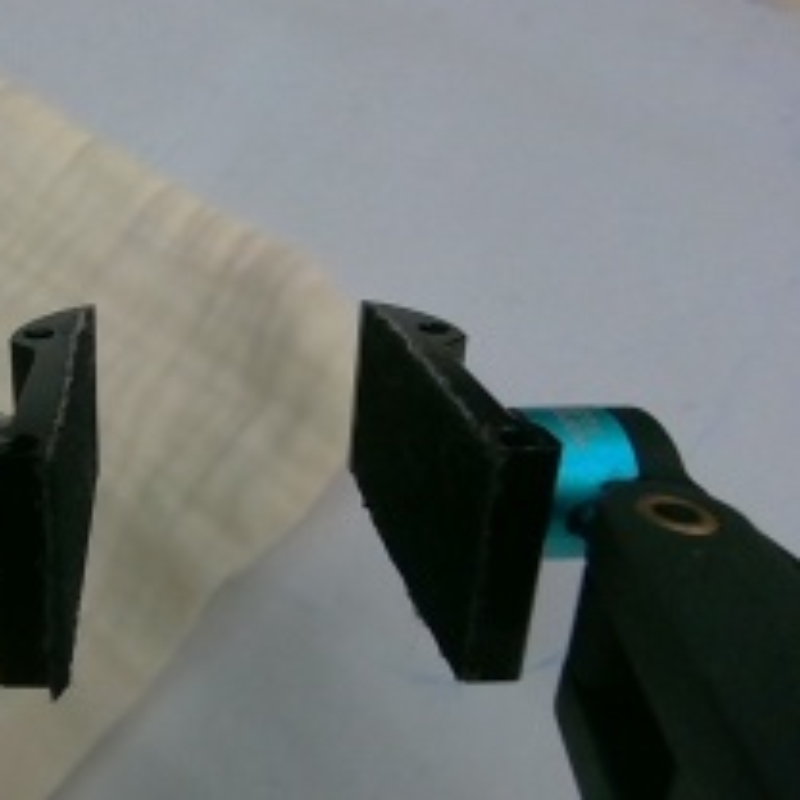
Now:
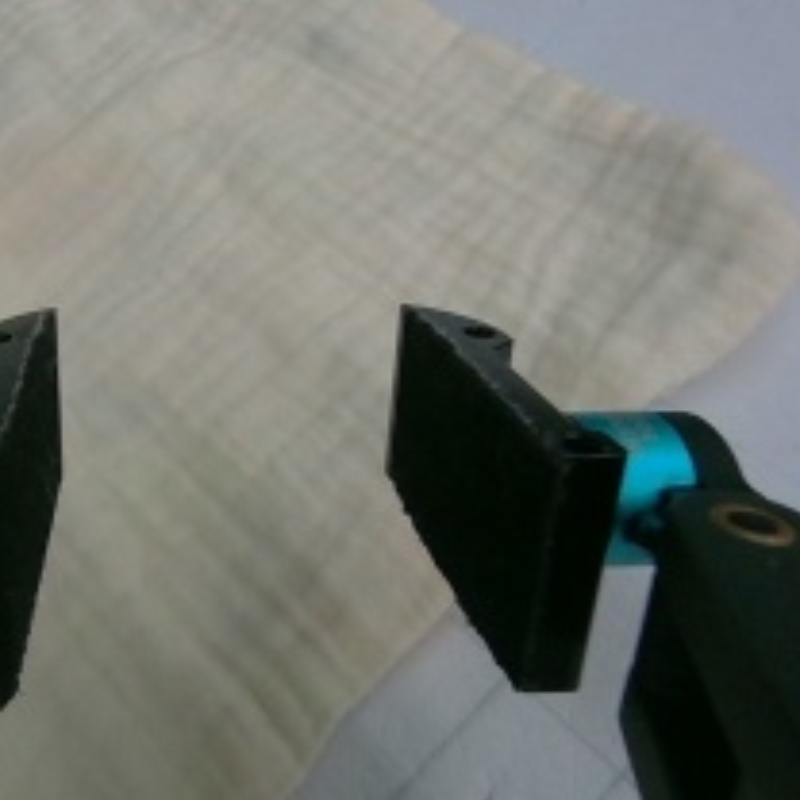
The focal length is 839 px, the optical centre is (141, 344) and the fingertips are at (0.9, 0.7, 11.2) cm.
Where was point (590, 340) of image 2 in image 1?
[167, 518]
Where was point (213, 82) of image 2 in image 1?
out of view
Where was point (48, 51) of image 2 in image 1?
out of view
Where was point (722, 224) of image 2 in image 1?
[300, 375]
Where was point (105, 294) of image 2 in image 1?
out of view
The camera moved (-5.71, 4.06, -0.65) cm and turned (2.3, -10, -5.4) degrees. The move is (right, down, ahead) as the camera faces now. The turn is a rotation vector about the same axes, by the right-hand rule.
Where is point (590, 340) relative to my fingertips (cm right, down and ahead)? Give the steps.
In image 1: (167, 518)
Lens distortion: small
With the camera's turn undone = (167, 518) rotated by (-2.3, 10, 5.4) degrees = (298, 566)
Parallax in x = 298 - 590 = -292 px
Pixels from centre = 298 - 141 = 157 px
Depth = (focal length * move right - pixels from centre * move ahead) / parallax = (839 * (-5.71) - 157 * (-0.65)) / (-292) = (-4790.69 - (-102.05)) / (-292) = -4688.64 / (-292) = 16.1 cm
Right of the camera = (x - centre x) * depth / focal length = (590 - 141) * 16.1 / 839 = 8.6 cm
Down from the camera = (y - centre y) * depth / focal length = (340 - 344) * 16.1 / 839 = -0.1 cm
From the fingertips = (right, down, depth) - fingertips = (8.6, -0.1, 16.1) - (0.9, 0.7, 11.2) = (7.7, -0.8, 4.9) cm
Between the fingers? no
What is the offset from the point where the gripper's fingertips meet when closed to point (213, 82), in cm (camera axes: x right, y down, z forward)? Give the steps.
In image 1: out of view, so can't triangulate
Estimated depth: about 22.3 cm
Right of the camera = (x - centre x) * depth / focal length = (213 - 141) * 22.3 / 839 = 1.9 cm
Down from the camera = (y - centre y) * depth / focal length = (82 - 344) * 22.3 / 839 = -7.0 cm
From the fingertips = (right, down, depth) - fingertips = (1.9, -7.0, 22.3) - (0.9, 0.7, 11.2) = (1.0, -7.7, 11.1) cm
Between the fingers? no
